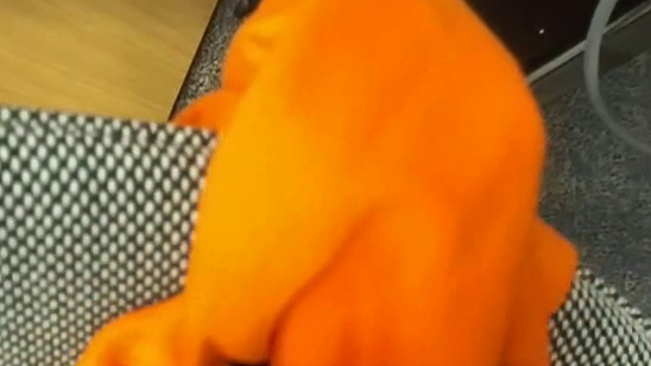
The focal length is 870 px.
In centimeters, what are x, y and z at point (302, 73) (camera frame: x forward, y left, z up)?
(14.0, 0.4, 1.7)

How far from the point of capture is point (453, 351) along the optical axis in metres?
0.14

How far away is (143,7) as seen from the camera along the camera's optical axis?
3.775 feet

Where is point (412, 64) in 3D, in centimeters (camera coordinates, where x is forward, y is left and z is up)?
(14.5, -1.3, 1.8)

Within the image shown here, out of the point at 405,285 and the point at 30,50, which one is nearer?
the point at 405,285

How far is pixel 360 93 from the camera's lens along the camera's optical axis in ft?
0.46

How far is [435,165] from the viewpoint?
0.14 metres

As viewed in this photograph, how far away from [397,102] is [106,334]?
0.207ft

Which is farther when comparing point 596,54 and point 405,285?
point 596,54

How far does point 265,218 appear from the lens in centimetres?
13.6

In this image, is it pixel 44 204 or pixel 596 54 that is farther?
pixel 596 54

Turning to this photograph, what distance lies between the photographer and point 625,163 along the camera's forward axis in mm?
1345

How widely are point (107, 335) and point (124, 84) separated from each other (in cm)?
100.4

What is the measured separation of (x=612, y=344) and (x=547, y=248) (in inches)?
1.41

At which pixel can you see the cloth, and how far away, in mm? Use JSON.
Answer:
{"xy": [381, 124], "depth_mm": 141}

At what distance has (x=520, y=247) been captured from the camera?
0.15 m

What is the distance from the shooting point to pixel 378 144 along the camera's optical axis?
14.0cm
